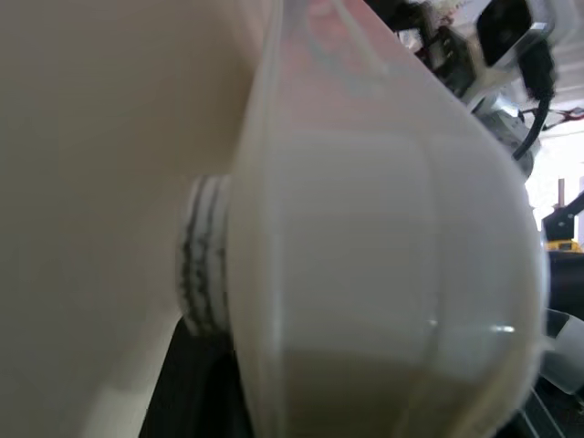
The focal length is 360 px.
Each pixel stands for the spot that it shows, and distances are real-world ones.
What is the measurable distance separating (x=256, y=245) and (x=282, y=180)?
1.4cm

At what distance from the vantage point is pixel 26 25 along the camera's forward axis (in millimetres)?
81

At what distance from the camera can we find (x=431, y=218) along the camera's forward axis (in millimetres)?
54

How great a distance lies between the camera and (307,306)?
0.07 metres

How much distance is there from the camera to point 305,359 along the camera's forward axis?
0.07m

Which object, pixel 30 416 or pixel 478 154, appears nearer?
pixel 478 154

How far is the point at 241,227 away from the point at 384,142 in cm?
3.4

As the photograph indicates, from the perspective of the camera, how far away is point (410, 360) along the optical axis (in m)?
0.07

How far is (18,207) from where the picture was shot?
0.07 meters

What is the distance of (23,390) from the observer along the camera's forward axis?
0.08 metres

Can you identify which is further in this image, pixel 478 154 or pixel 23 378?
pixel 23 378

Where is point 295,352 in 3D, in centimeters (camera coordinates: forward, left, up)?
(6.9, -0.1, -2.5)

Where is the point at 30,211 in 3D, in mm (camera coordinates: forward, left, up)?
(90, 66, 2)

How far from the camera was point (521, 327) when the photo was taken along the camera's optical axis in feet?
0.19

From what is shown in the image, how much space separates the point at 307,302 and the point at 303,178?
24mm

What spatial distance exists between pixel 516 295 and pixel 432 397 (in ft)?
0.08

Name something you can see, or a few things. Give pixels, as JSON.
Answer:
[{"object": "case", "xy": [383, 274]}]
